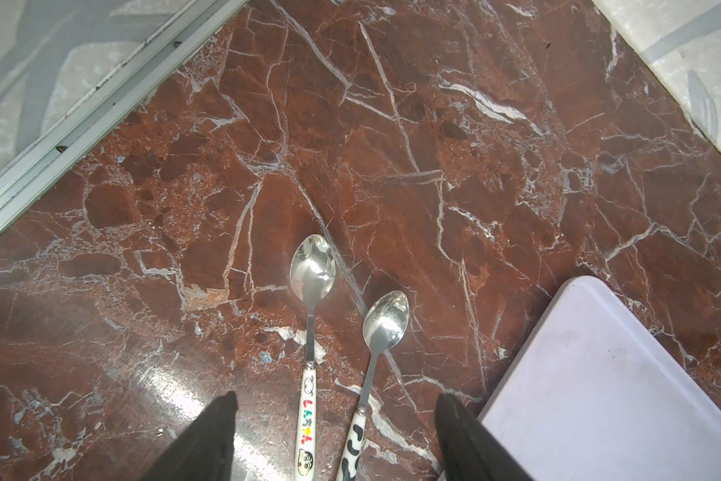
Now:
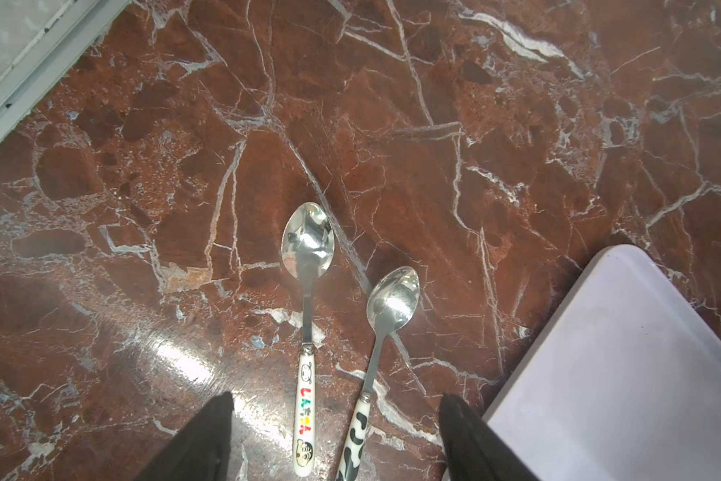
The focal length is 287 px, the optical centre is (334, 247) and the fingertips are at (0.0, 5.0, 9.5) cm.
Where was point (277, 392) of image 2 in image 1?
[281, 404]
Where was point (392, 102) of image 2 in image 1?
[385, 153]
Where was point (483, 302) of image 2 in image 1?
[465, 325]
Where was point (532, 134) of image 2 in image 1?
[503, 181]
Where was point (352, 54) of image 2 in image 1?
[352, 115]
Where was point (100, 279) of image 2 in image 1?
[131, 298]
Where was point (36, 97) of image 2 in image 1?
[90, 143]
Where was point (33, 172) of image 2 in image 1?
[82, 204]
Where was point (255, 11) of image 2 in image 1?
[274, 80]
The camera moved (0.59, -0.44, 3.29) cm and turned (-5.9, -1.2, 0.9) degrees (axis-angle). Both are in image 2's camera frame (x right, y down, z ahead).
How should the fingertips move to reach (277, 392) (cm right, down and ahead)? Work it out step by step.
Match in image 1: (281, 404)
Lens distortion: small
With the camera's turn undone = (281, 404) rotated by (5.9, 1.2, -0.9) degrees = (292, 368)
Parallax in y = 368 - 392 = -24 px
Pixels from centre = 368 - 247 = 121 px
Depth = (focal length * move down - pixels from centre * move ahead) / parallax = (287 * (-0.44) - 121 * 3.29) / (-24) = (-126.28 - 398.09) / (-24) = -524.37 / (-24) = 21.8 cm
Right of the camera ≈ -4.3 cm
Down from the camera ≈ 10.3 cm
Offset = (right, down, depth) - fingertips = (-4.3, 10.3, 21.8) - (0.0, 5.0, 9.5) = (-4.3, 5.3, 12.3) cm
Between the fingers? no
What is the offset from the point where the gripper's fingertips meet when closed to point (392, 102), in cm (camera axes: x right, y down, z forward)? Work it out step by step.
Match in image 1: (385, 153)
Lens distortion: small, but non-square pixels can throw off triangulation
Depth ≈ 21.9 cm
Right of the camera ≈ 4.5 cm
Down from the camera ≈ -10.4 cm
Offset = (right, down, depth) - fingertips = (4.5, -10.4, 21.9) - (0.0, 5.0, 9.5) = (4.5, -15.4, 12.4) cm
Between the fingers? no
